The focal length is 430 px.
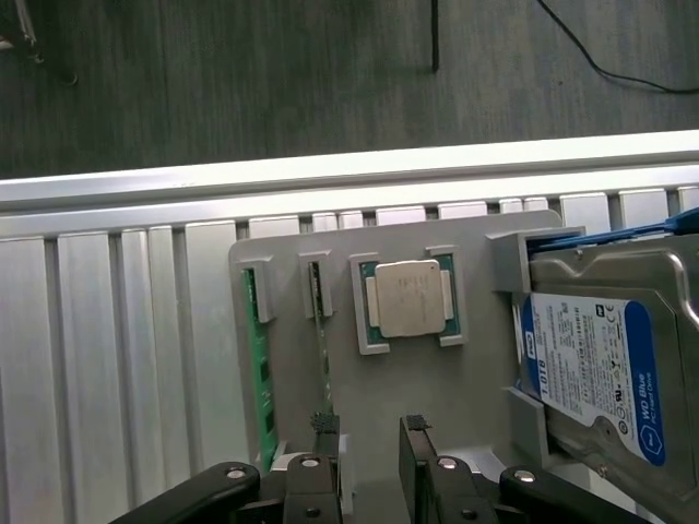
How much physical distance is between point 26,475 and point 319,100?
41.02 inches

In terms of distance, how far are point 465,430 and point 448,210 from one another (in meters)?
0.137

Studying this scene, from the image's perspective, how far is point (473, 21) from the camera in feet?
3.800

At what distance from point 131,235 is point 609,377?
266 mm

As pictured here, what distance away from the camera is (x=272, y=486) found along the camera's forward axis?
100 mm

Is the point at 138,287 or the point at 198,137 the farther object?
the point at 198,137

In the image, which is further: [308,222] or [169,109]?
[169,109]

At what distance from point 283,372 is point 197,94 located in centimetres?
105.9

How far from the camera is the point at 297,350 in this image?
0.259m

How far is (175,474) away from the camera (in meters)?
0.262

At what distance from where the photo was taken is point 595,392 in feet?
0.595

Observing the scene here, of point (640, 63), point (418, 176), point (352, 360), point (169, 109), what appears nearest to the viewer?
point (352, 360)

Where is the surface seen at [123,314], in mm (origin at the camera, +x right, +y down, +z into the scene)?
(-141, 30, 268)

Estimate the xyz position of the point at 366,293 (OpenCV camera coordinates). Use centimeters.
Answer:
(1.0, 1.5, 25.0)

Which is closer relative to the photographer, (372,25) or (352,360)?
(352,360)

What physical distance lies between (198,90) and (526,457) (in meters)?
1.146

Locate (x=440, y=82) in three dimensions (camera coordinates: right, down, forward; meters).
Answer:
(0.246, -0.495, 1.146)

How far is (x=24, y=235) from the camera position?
0.264 meters

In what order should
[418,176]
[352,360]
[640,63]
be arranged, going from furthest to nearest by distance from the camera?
[640,63] > [418,176] > [352,360]

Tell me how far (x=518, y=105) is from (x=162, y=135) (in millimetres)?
946

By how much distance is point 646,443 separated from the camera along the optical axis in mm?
154

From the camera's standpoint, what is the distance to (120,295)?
0.882 ft

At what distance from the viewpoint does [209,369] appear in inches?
10.39
